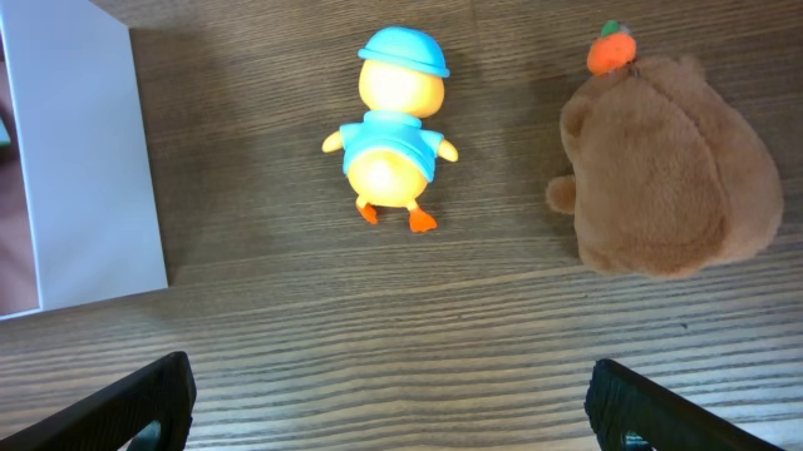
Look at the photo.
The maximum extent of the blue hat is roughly 0.043 metres.
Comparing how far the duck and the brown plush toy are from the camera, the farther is the duck.
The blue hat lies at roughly 0.224 metres from the camera.
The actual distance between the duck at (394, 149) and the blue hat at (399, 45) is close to 0.059 metres.
